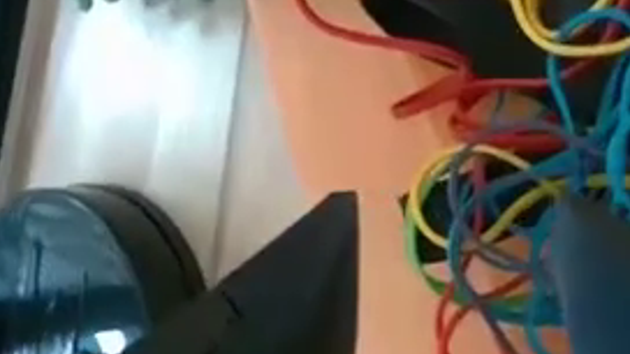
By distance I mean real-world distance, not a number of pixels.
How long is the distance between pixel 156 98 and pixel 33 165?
0.258 feet

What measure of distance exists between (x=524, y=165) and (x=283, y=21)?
0.253 feet

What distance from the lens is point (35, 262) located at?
0.986 ft

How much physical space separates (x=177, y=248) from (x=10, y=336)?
0.241 ft

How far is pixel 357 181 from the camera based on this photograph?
208 millimetres

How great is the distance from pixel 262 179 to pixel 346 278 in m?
0.19

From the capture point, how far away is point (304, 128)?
8.07 inches

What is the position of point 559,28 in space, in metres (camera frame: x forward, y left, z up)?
(0.182, -0.062, 0.037)

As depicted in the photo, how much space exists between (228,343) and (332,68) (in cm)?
15.5

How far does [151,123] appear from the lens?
311mm

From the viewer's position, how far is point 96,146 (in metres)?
0.33

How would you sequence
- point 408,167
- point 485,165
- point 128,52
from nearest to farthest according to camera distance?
point 485,165 < point 408,167 < point 128,52

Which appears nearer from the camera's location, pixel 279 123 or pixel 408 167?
pixel 408 167

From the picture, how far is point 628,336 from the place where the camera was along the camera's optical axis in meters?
0.08

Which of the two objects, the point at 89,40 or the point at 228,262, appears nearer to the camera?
the point at 228,262

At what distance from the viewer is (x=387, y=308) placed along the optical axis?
0.20 m

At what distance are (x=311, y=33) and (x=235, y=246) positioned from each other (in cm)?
10.3

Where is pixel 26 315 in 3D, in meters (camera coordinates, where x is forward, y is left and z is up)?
(0.302, 0.108, -0.051)

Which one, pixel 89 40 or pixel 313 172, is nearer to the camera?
pixel 313 172

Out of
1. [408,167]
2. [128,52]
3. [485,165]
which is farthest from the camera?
[128,52]

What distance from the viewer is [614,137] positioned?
167mm

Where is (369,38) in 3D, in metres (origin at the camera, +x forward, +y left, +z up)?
(0.207, -0.015, 0.039)

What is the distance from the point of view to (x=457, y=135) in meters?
0.21
